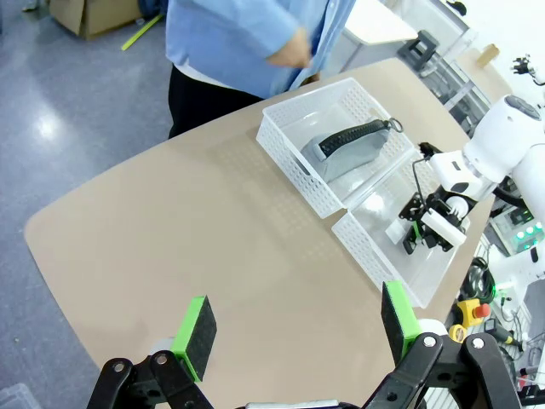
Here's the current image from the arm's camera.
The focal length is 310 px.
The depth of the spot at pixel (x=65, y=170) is 49.1in.
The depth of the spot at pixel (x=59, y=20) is 59.5in.
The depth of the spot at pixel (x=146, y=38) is 70.3in.
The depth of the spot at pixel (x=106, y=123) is 56.3in.
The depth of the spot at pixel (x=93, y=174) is 51.1in.
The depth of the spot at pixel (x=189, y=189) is 18.5in.
